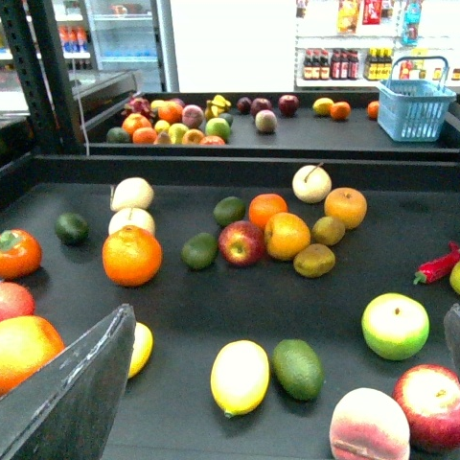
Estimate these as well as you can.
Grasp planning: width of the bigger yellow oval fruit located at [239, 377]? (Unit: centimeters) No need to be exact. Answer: 7 cm
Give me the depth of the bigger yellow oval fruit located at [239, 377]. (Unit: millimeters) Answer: 439 mm
